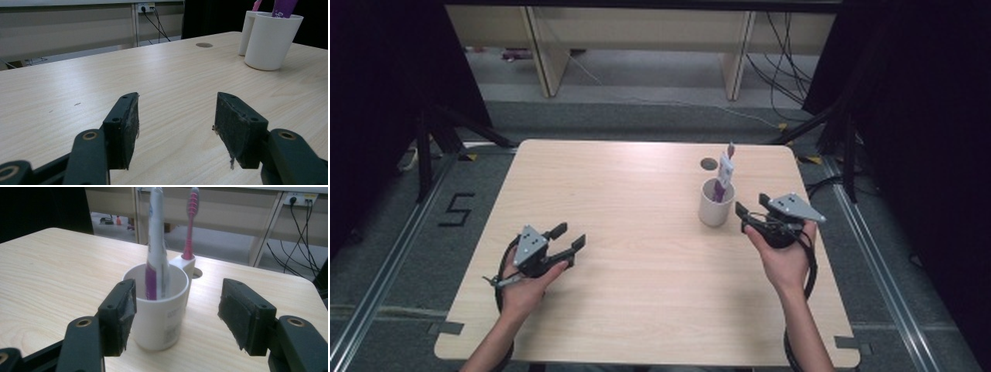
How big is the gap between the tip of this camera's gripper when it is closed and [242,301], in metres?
0.04

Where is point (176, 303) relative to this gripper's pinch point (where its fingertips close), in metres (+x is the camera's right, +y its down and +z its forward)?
(0.005, 0.018, 0.063)

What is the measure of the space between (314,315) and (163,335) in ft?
0.88

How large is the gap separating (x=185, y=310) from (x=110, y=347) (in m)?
0.22

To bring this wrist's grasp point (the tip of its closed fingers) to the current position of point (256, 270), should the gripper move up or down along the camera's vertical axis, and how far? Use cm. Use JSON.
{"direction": "up", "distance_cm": 2.8}

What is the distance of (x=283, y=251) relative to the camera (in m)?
1.85

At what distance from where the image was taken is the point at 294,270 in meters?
1.58

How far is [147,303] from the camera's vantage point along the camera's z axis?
165 millimetres

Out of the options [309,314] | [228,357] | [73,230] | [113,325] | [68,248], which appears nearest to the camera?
[113,325]

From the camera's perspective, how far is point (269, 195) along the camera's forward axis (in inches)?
48.04

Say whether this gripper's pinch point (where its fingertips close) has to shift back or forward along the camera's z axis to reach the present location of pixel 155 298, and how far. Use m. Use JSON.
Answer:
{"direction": "forward", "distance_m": 0.073}

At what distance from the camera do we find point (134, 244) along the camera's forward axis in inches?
19.58

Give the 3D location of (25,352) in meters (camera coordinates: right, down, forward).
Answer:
(-0.184, 0.097, 0.222)

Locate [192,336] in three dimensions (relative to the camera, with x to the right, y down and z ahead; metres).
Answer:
(0.042, 0.083, 0.246)

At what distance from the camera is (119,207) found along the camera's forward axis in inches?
67.46

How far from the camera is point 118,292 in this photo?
0.275 ft

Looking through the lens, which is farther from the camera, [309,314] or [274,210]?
[274,210]

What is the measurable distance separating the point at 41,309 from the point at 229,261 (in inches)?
67.59

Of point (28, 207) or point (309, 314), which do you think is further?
point (28, 207)

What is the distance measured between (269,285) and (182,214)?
133.0 cm

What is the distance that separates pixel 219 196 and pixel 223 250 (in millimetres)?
716

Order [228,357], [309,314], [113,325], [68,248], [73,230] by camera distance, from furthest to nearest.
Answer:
[73,230] → [68,248] → [309,314] → [228,357] → [113,325]

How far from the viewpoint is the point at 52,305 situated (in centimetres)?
29.2

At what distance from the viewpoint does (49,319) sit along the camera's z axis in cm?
26.7

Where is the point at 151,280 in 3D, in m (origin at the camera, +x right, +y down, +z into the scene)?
(-0.013, 0.001, 0.172)

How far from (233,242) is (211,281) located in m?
2.00

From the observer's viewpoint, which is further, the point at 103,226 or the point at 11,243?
the point at 103,226
